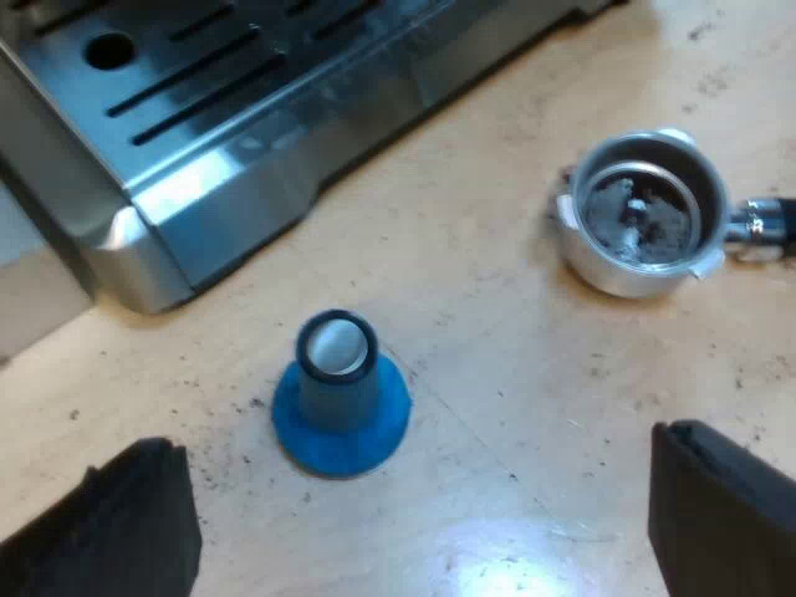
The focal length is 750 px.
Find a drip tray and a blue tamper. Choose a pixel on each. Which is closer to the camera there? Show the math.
Drip tray: at (180, 129), depth ≈ 26.4 cm
Blue tamper: at (341, 397), depth ≈ 22.7 cm
Compare the depths: 22.7 < 26.4
Closer to the camera: blue tamper
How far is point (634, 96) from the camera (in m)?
0.360
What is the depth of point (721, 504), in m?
0.098
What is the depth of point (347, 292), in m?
0.306
